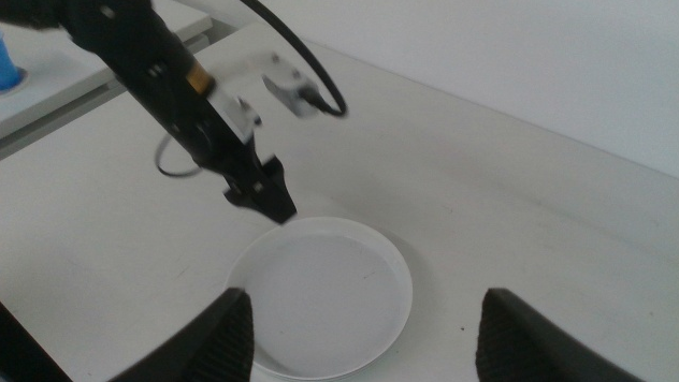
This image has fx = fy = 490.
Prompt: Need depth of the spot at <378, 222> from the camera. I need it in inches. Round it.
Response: Its depth is about 22 in.

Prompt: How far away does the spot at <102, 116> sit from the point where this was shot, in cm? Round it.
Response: Its depth is about 74 cm.

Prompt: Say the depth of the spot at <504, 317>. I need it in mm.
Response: Maybe 102 mm.

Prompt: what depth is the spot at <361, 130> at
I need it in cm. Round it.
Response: Depth: 67 cm.

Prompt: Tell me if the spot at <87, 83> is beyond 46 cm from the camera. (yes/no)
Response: yes

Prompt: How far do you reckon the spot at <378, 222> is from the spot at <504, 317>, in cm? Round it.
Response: Looks like 46 cm.

